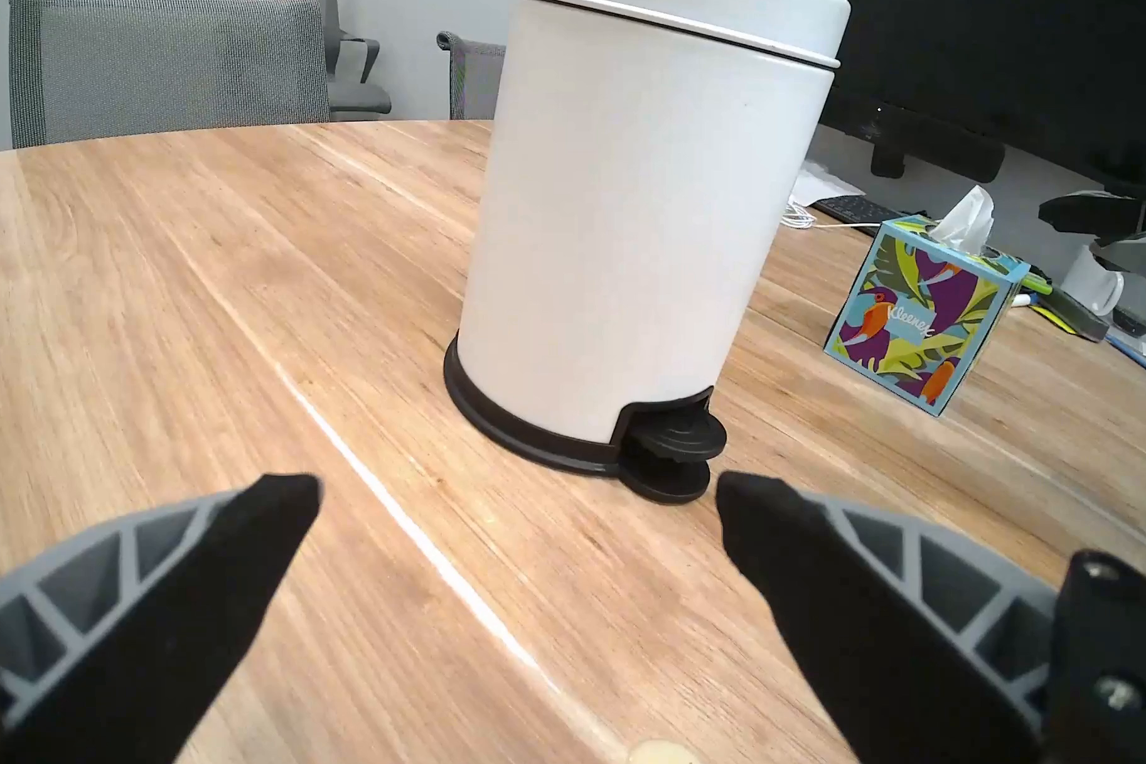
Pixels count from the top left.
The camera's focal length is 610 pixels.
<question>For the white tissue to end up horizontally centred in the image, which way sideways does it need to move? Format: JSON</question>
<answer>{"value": "left"}</answer>
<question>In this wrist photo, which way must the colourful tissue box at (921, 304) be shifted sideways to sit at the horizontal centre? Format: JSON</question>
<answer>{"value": "left"}</answer>
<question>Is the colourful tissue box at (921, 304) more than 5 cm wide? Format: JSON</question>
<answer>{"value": true}</answer>
